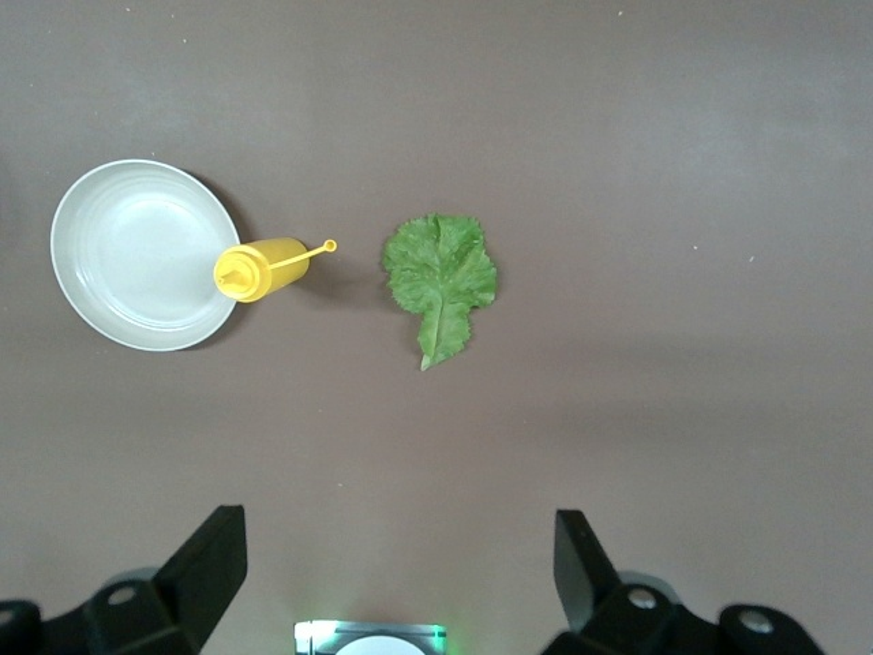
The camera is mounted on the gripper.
Operator: Is the yellow squeeze bottle at pixel (253, 269) currently to the left of your hand?
Robot: Yes.
Operator: Is a 9 inches forward movement of the gripper going to undershoot the leaf at pixel (441, 269) with the fingertips?
Robot: Yes.
Operator: Which direction, right or left, gets the leaf at pixel (441, 269) over to the yellow squeeze bottle at pixel (253, 269)?
Robot: left
